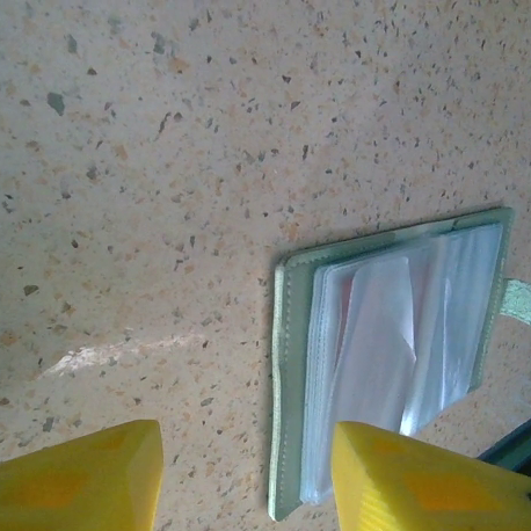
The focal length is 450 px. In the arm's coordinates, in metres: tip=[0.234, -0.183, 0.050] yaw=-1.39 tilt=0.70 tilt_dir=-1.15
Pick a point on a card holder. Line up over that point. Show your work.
Card holder: pixel (392, 359)
Going straight down, the gripper lands at: (151, 365)
Offset right in the picture ~ 0.095 m
Offset up in the picture ~ -0.024 m
Picture right, in the arm's axes = (cos(yaw), sin(yaw)) = (cos(-1.39), sin(-1.39)) = (0.180, -0.984)
Picture up, in the arm's axes = (-sin(yaw), cos(yaw)) = (0.984, 0.180)
Move = offset right * picture right + offset up * picture up = 0.095 * (0.180, -0.984) + (-0.024) * (0.984, 0.180) = (-0.007, -0.098) m
New position = tip + move = (0.234, -0.183) + (-0.007, -0.098) = (0.227, -0.281) m
Length of the move = sqrt((-0.007)**2 + (-0.098)**2) = 0.098 m
Lined up to begin with (within 0.02 m)? 0.098 >= 0.02, so no
